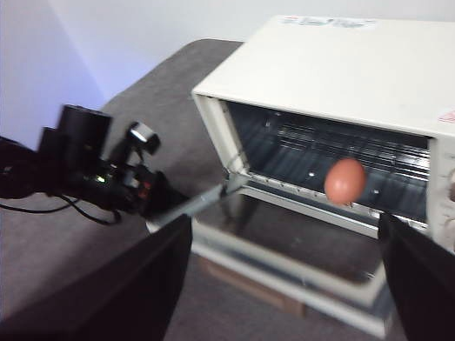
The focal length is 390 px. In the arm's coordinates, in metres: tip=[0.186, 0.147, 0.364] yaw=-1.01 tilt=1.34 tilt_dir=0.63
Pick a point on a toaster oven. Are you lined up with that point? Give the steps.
Toaster oven: at (408, 70)
Spot straight below the gripper: below the image
Error right in the image ~ 0.104 m
Error up in the image ~ 0.302 m
Image right, in the arm's axes = (cos(yaw), sin(yaw)) = (cos(-1.01), sin(-1.01)) = (0.532, -0.847)
Image up, in the arm's axes = (-sin(yaw), cos(yaw)) = (0.847, 0.532)
Move = error right * image right + error up * image up = 0.104 * (0.532, -0.847) + 0.302 * (0.847, 0.532) = (0.311, 0.073) m
New position = tip + move = (0.186, 0.147) + (0.311, 0.073) = (0.497, 0.220) m
Length of the move = sqrt(0.311**2 + 0.073**2) = 0.319 m
Lined up (within 0.02 m)? 0.319 >= 0.02, so no
